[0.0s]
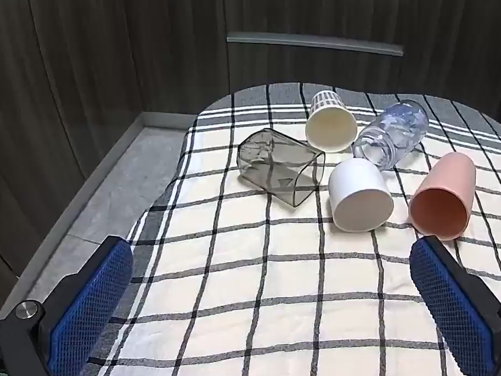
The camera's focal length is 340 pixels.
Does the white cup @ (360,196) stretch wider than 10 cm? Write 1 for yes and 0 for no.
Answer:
0
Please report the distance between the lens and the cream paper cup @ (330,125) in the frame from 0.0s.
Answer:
Close to 46.5 cm.
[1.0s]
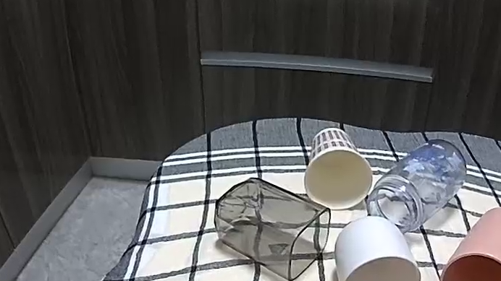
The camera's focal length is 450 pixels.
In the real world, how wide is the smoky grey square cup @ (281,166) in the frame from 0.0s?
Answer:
Around 7.3 cm across.
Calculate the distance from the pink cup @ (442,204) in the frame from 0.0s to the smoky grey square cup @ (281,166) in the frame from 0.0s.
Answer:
About 20.0 cm, straight-line.
